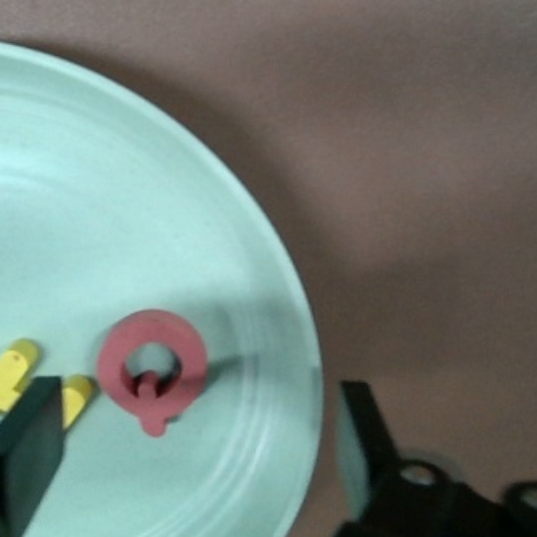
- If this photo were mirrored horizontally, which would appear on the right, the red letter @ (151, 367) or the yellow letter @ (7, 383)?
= the yellow letter
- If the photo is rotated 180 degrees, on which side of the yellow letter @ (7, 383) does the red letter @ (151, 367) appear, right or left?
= left
